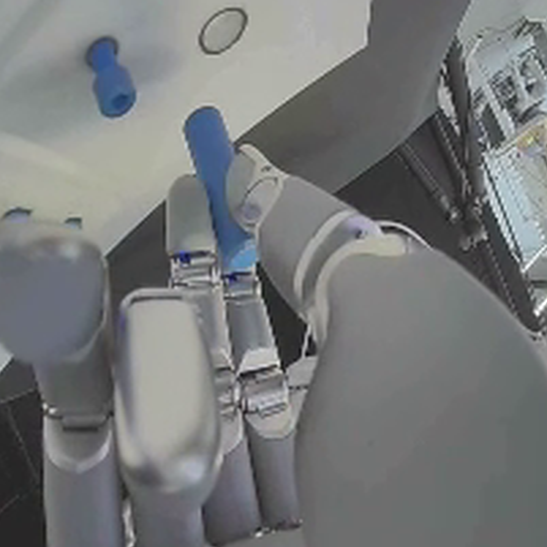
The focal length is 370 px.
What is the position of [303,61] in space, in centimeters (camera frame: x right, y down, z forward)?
(1.6, -10.4, 21.2)

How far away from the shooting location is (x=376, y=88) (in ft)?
1.062

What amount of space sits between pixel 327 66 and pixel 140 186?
0.450 ft

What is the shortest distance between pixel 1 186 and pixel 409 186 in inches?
24.86

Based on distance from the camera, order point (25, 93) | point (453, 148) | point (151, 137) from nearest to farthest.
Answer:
point (25, 93), point (151, 137), point (453, 148)

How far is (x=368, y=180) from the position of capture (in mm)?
643

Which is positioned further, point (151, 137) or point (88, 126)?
point (151, 137)

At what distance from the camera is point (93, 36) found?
109 mm

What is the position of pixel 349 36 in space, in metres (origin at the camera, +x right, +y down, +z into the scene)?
(0.046, -0.123, 0.218)

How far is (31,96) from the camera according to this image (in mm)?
111

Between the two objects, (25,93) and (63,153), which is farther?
(63,153)

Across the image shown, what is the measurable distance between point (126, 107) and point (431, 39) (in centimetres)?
28.6

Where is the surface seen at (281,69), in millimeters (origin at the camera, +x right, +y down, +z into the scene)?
(3, -96, 205)

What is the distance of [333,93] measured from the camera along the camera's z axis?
11.11 inches

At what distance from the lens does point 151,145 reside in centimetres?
18.7

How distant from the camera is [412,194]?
0.639 m

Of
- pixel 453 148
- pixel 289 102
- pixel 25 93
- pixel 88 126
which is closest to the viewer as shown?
pixel 25 93

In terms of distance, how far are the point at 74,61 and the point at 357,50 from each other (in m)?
0.193

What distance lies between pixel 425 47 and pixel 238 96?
21.1cm

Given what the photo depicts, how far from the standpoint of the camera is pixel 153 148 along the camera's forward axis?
0.629 ft

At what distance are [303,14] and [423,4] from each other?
0.387 feet

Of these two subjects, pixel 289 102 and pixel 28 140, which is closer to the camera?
pixel 28 140

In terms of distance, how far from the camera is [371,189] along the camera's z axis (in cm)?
64.2
